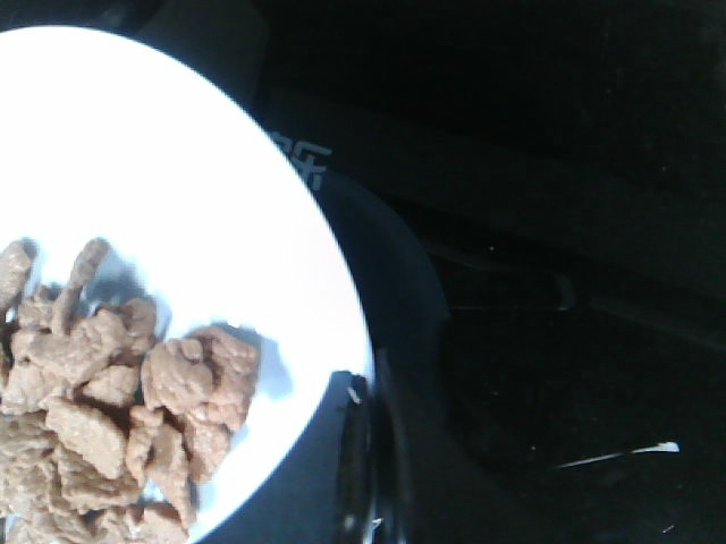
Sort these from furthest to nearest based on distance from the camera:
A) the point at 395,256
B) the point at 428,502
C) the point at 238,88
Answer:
the point at 238,88, the point at 395,256, the point at 428,502

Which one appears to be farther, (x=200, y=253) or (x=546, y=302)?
(x=546, y=302)

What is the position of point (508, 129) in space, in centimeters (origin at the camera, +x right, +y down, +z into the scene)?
(4.6, -4.0, 17.4)

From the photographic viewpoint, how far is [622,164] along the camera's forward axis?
166 mm

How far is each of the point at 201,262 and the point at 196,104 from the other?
0.137ft

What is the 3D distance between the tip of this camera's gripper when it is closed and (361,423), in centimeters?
2.7

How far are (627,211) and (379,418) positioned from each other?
0.362ft

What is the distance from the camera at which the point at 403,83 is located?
18.2cm

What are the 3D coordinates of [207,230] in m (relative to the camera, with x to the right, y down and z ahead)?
(-0.037, -0.007, 0.135)

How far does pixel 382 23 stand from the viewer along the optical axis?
7.27 inches

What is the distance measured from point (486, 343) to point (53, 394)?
0.120m

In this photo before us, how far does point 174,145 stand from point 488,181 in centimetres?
9.5

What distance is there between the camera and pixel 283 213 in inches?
4.54

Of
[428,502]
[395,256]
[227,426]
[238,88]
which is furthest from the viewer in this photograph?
[238,88]

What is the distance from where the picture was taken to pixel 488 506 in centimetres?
6.7

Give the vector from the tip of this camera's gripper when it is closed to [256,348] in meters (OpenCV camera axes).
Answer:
(-0.028, -0.010, 0.019)

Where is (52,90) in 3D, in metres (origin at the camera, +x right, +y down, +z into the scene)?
(-0.071, -0.039, 0.131)

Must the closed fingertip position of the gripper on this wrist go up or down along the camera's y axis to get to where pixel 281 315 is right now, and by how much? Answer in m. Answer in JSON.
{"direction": "up", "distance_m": 0.019}

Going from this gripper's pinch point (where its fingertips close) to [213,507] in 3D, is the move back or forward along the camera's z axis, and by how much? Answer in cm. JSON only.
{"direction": "forward", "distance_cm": 2.7}

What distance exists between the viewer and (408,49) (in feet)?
0.598

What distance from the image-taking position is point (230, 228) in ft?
0.427

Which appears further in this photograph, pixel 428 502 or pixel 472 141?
pixel 472 141

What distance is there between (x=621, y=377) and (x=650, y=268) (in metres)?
0.033

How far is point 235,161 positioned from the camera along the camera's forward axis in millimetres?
118

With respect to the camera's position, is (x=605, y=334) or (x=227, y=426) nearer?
(x=227, y=426)

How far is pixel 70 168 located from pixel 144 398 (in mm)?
62

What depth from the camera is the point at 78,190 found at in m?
0.148
